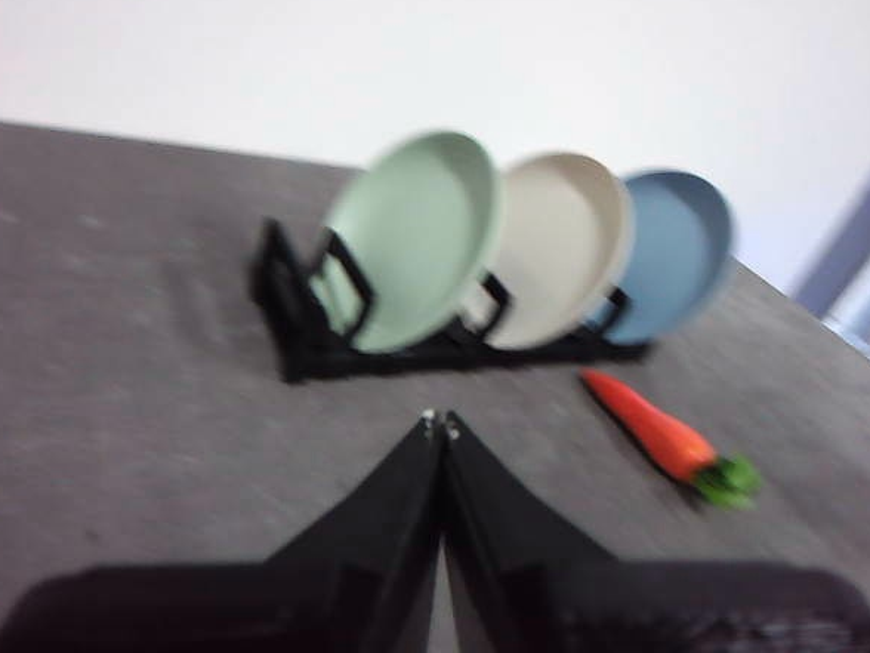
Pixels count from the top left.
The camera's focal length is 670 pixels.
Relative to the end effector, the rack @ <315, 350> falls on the left.
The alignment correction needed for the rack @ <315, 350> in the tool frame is 9.5 centimeters left and 14.5 centimeters down.
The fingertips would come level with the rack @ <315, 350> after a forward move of 35.2 centimeters.
